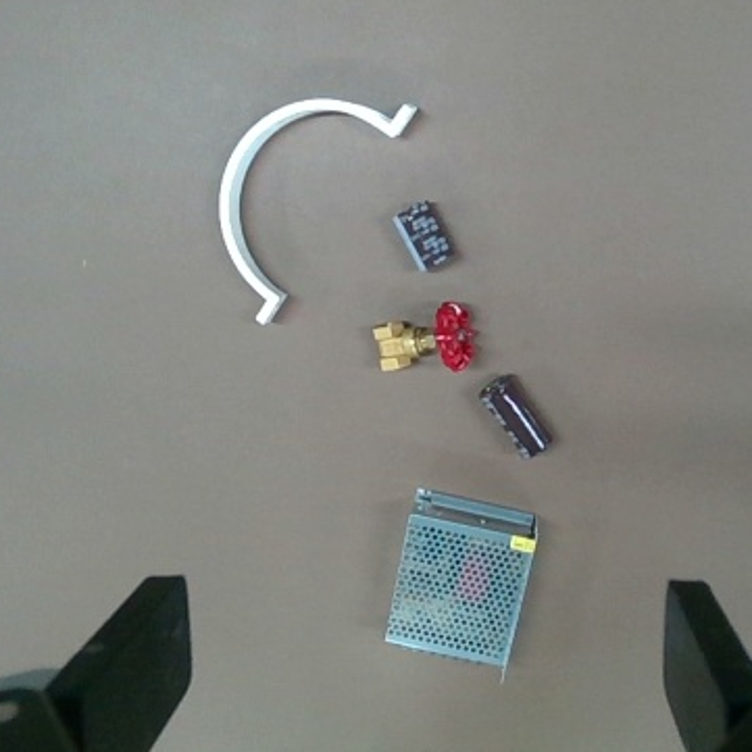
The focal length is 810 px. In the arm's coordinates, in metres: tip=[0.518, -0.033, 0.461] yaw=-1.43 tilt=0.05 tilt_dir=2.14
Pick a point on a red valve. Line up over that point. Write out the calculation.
Red valve: at (455, 332)
Going straight down, the gripper lands at: (493, 332)
Offset right in the image ≈ -0.025 m
Offset up in the image ≈ 0.007 m
Image right, in the arm's axes = (cos(yaw), sin(yaw)) = (cos(-1.43), sin(-1.43)) = (0.140, -0.990)
Image up, in the arm's axes = (-sin(yaw), cos(yaw)) = (0.990, 0.140)
Move = offset right · image right + offset up · image up = -0.025 · (0.140, -0.990) + 0.007 · (0.990, 0.140) = (0.003, 0.026) m
Goal = tip + move = (0.518, -0.033) + (0.003, 0.026) = (0.521, -0.007) m
Length of the move = √(0.003² + 0.026²) = 0.026 m
Lined up before the move (within 0.02 m)? 0.026 ≥ 0.02, so no
